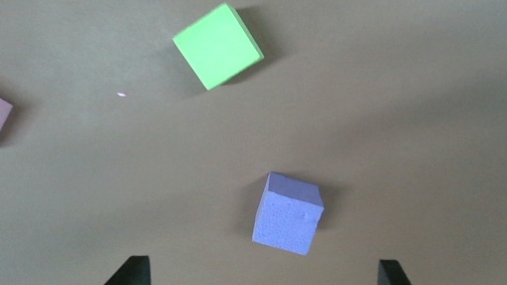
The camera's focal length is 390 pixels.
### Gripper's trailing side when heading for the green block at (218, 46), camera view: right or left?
right

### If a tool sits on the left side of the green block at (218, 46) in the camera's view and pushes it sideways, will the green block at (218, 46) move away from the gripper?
no

